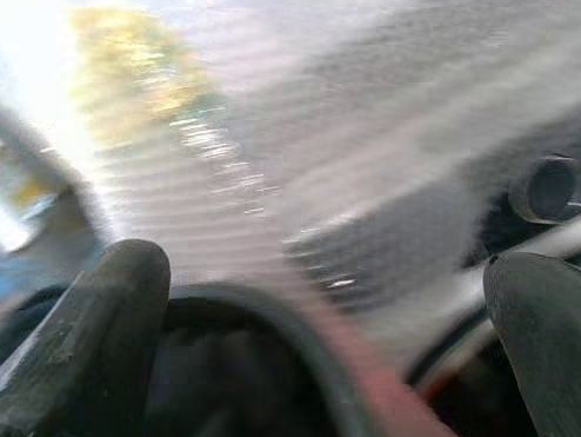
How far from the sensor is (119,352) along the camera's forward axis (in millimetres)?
69

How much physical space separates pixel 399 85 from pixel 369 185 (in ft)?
0.196

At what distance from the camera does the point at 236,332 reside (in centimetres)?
21.4

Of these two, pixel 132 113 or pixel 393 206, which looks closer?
pixel 132 113

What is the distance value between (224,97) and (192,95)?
15 millimetres

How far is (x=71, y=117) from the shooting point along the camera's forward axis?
241 mm

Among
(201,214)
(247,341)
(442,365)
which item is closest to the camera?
(247,341)

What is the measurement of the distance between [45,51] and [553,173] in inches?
11.76

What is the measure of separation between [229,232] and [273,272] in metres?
0.035

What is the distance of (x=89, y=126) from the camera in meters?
0.240

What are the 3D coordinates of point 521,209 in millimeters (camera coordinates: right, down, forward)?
(151, -6, 310)

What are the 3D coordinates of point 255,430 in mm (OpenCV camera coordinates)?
(-13, 77, 172)

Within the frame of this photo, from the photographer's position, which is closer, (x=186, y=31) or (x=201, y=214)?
(x=186, y=31)

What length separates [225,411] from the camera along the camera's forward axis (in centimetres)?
18.1

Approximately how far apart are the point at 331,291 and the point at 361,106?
0.114 m

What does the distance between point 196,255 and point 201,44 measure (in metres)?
0.112

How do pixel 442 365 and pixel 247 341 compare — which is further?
pixel 442 365

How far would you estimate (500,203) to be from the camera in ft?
0.994

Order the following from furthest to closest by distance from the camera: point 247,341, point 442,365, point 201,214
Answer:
point 442,365 > point 201,214 > point 247,341

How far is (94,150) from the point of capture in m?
0.248

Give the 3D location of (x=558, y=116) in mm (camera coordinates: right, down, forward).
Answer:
(154, -59, 273)

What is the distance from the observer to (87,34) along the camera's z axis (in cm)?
21.5

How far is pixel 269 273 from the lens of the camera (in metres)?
0.271
